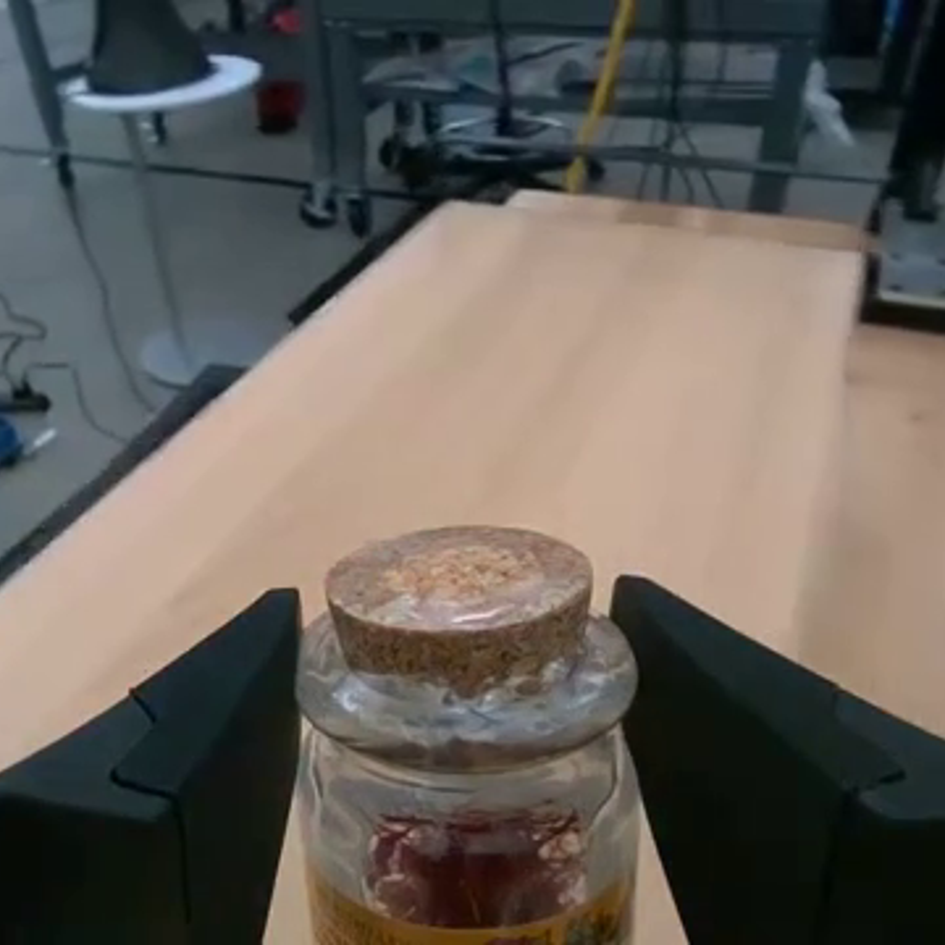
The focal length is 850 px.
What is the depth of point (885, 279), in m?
0.60
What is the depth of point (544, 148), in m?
2.69
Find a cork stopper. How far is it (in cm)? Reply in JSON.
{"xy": [458, 602], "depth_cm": 8.8}
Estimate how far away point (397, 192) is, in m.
3.00
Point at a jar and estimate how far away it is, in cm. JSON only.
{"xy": [468, 799], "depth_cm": 8.3}
